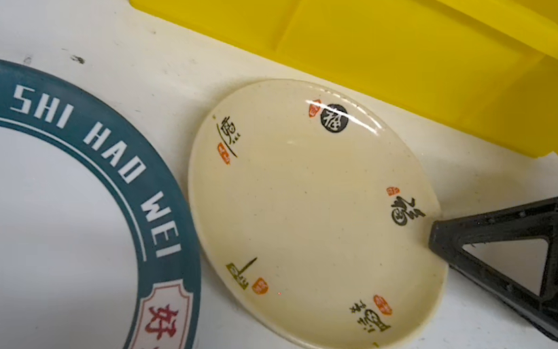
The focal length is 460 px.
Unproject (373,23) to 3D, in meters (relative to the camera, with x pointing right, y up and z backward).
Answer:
(0.056, 0.083, -0.272)

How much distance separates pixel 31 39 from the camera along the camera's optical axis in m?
0.240

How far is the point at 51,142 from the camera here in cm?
20.7

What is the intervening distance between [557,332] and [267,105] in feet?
0.593

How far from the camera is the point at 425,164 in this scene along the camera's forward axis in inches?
12.48

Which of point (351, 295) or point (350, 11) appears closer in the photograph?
point (351, 295)

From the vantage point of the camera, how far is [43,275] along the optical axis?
0.595 ft

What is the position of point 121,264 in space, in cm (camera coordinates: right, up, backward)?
(-6.7, -3.6, -19.4)

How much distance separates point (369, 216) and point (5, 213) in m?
0.184

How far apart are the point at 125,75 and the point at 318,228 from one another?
13.1cm

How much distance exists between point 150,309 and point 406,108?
22.8 cm

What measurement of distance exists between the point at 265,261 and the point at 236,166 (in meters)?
0.052

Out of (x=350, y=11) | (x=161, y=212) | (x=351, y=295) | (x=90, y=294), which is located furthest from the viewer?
(x=350, y=11)

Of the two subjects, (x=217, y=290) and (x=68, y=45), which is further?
(x=68, y=45)

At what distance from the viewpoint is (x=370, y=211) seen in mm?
272

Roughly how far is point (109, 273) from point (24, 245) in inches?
1.36

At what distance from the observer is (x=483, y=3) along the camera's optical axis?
253mm

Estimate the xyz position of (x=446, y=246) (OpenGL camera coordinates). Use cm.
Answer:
(9.3, -3.8, -25.3)

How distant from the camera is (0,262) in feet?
0.584

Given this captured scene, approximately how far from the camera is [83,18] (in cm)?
26.1

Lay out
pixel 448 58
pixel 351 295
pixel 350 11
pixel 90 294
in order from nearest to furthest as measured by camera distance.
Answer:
pixel 90 294 → pixel 351 295 → pixel 350 11 → pixel 448 58

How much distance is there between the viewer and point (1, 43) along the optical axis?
23.2 centimetres

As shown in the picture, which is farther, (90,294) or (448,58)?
(448,58)
